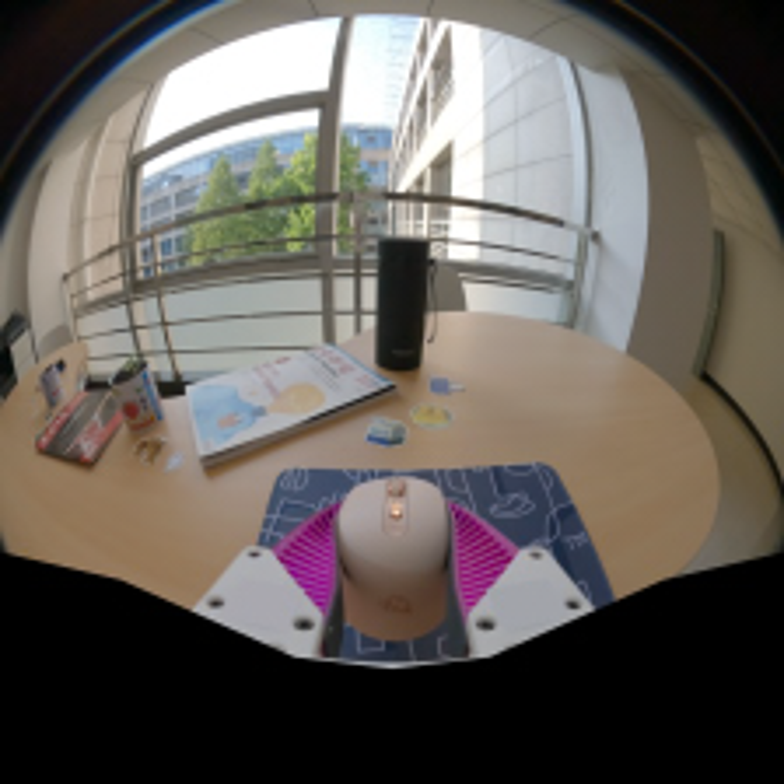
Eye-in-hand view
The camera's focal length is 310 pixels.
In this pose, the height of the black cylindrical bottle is 209 mm.
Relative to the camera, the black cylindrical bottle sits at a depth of 463 mm.
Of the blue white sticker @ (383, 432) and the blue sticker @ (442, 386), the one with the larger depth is the blue sticker.
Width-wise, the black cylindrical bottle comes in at 76 mm.
